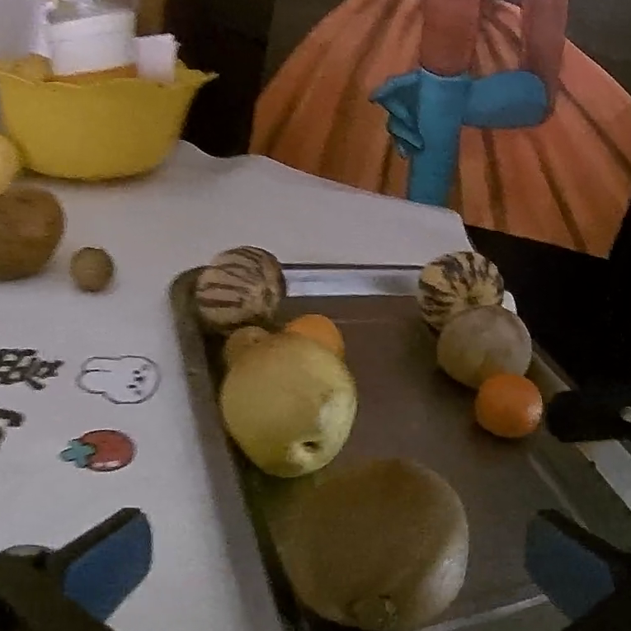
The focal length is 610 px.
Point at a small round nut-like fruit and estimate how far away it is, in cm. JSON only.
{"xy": [91, 266], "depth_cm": 34.1}
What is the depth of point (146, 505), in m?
0.223
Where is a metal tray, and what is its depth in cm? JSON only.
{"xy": [416, 415], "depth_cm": 30.7}
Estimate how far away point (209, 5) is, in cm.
73.7
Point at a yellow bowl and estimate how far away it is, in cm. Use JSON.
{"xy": [101, 124], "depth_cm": 45.4}
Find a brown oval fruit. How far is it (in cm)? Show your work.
Position in the image: (486, 341)
Edge pixels: (437, 358), (528, 333)
Size in pixels = sqrt((528 - 437)**2 + (358 - 333)**2) = 94 px
Physical size ~ 5.1 cm
Depth = focal length * physical size / size in pixels = 610 * 5.1 / 94 = 33.1 cm
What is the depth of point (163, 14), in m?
0.560
